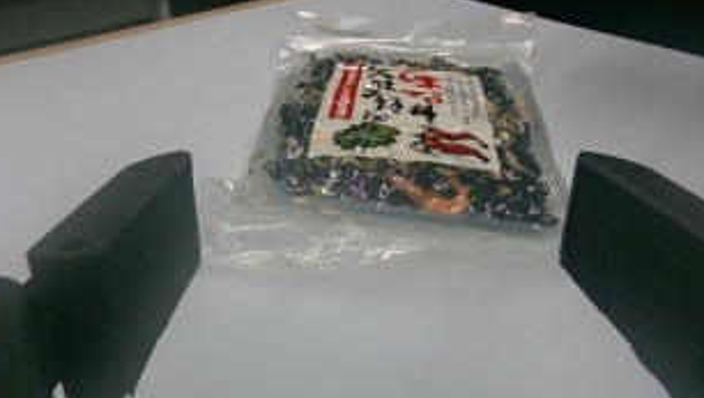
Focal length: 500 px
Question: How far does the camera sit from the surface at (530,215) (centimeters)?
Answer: 23 cm

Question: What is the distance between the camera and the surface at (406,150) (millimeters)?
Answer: 257 mm

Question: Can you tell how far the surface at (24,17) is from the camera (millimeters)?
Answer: 1444 mm

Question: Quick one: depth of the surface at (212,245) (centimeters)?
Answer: 22 cm

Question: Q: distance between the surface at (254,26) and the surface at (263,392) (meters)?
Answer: 0.38 m

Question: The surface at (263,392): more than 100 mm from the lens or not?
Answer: Yep

